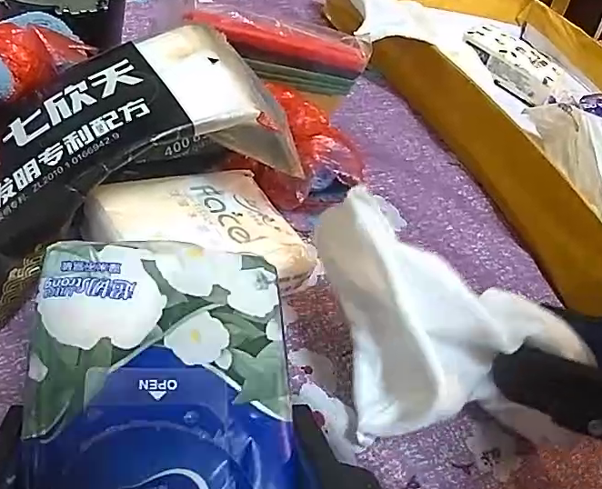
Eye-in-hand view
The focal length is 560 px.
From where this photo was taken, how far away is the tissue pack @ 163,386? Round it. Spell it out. Ten centimetres.
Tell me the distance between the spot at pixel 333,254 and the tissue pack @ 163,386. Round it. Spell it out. Seven centimetres.
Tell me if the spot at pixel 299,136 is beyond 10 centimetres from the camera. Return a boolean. True
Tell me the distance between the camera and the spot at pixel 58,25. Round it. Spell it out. Eighteen centimetres.
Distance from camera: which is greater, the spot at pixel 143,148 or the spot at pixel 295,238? The spot at pixel 295,238.
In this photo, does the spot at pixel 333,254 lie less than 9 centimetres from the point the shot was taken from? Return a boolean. False
